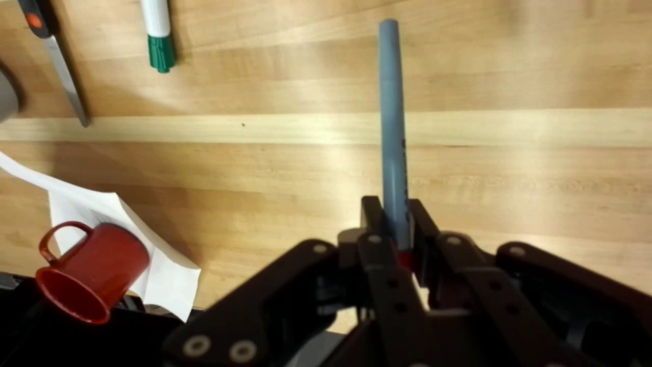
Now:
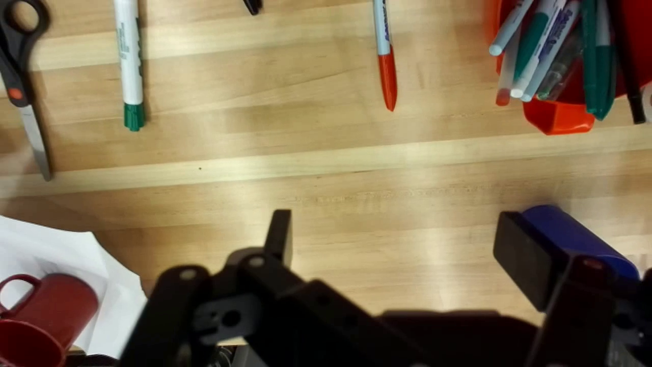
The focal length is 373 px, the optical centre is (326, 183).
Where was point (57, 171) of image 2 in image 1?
[94, 116]
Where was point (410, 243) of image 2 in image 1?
hidden
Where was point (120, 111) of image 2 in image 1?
[145, 46]
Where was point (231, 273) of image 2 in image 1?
on the gripper
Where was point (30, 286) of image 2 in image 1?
[84, 234]
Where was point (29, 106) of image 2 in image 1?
[52, 37]
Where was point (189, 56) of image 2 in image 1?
out of view
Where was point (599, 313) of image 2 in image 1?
on the gripper
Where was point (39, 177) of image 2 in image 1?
[77, 122]
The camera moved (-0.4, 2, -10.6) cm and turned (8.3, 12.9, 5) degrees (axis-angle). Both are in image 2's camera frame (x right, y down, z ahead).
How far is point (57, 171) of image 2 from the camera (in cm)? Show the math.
Match in image 1: (94, 116)
Lens distortion: small
Without the rotation = (94, 116) rotated by (-8.3, -12.9, -5) degrees = (-43, 191)
Parallax in x = -43 - 57 = -100 px
Pixels from centre = -43 - 326 = -369 px
Depth = (focal length · move right - pixels from centre · move ahead) / parallax = (373 · (-0.4) - (-369) · (-10.6)) / (-100) = (-149.2 - 3911.4) / (-100) = -4060.6 / (-100) = 40.6 cm
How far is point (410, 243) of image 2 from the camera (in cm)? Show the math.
Match in image 1: hidden, so can't triangulate
Depth by eye ≈ 42.9 cm
